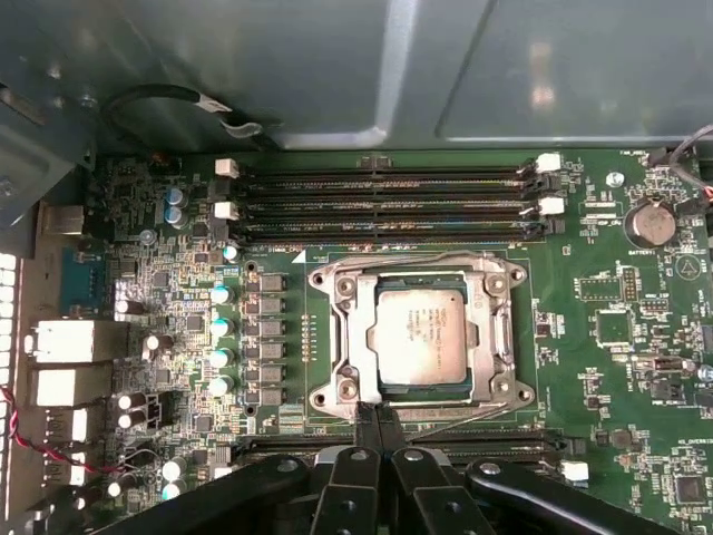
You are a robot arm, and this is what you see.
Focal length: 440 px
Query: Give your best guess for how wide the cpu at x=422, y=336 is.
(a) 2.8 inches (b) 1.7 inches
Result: b
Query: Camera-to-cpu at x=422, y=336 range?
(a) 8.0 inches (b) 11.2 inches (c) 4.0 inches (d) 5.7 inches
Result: a
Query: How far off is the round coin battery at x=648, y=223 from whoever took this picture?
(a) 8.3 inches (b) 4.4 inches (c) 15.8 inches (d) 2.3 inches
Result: a
